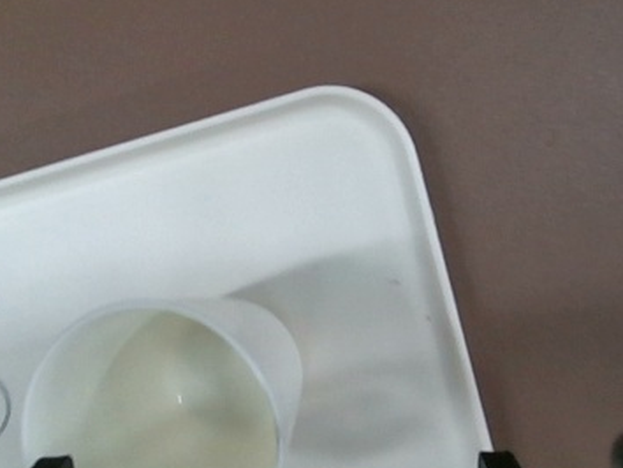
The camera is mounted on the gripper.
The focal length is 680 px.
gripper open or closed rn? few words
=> Looks open
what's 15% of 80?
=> 15% of 80 is 12.
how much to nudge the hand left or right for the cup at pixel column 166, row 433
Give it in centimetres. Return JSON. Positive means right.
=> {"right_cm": -4.7}
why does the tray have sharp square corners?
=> It doesn't, the tray corner in view is rounded.
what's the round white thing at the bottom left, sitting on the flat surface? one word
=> Cup
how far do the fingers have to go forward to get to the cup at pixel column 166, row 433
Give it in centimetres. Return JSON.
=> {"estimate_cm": 9.0}
